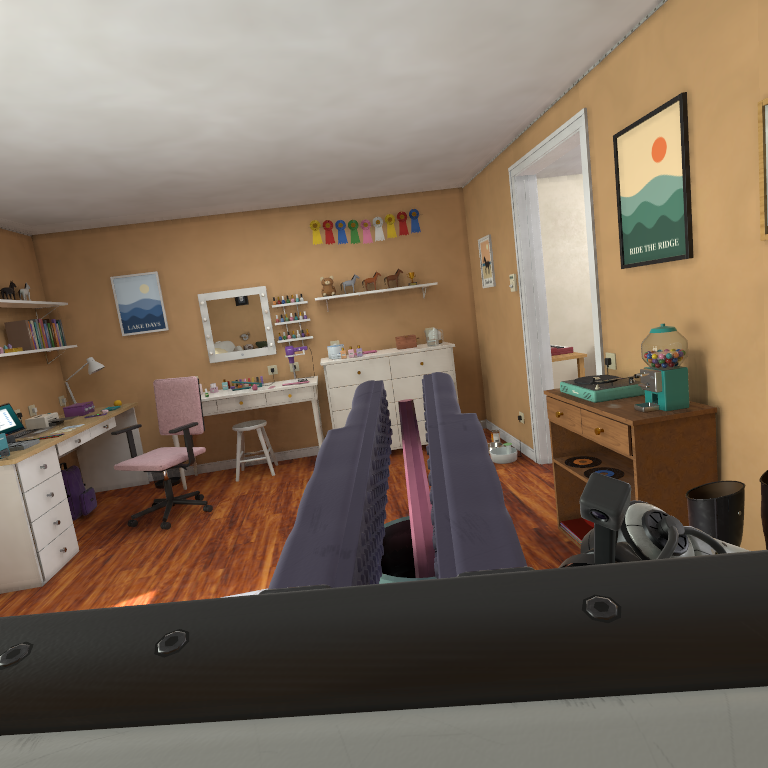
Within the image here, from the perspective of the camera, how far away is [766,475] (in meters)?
1.530

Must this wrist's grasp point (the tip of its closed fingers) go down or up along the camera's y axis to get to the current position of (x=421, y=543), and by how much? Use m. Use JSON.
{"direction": "down", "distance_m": 0.055}

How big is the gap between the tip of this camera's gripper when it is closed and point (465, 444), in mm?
71

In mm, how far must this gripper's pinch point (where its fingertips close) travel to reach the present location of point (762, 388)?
1979

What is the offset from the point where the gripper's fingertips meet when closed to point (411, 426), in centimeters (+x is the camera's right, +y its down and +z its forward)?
(0.1, 0.8, -0.7)

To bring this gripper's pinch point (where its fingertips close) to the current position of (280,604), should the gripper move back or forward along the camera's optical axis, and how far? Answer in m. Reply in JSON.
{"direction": "back", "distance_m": 0.132}

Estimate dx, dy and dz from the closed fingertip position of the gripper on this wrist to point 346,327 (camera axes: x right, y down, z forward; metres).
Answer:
(-0.357, -0.532, 4.535)

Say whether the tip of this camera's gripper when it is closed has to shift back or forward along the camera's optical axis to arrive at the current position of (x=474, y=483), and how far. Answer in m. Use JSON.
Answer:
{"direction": "back", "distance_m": 0.089}

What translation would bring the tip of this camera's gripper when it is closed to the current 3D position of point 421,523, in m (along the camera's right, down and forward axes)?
(0.006, 0.047, -0.005)

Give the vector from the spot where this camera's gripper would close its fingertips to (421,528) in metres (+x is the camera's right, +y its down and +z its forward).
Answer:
(0.006, 0.049, -0.004)

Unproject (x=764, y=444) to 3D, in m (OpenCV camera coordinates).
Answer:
(1.303, 0.207, 1.753)

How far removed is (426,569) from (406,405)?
0.066 m

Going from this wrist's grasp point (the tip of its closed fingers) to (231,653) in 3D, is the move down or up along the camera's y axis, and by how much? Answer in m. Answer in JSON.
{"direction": "down", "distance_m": 0.028}

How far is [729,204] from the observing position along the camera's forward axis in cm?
175.2

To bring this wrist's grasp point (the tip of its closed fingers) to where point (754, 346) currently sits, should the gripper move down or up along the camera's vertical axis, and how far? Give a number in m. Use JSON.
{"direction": "up", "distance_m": 0.135}

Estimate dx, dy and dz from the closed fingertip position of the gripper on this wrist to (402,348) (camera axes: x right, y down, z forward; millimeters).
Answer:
(155, -324, 4342)

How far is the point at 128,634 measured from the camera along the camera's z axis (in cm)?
7.5

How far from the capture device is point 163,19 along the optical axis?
1629mm
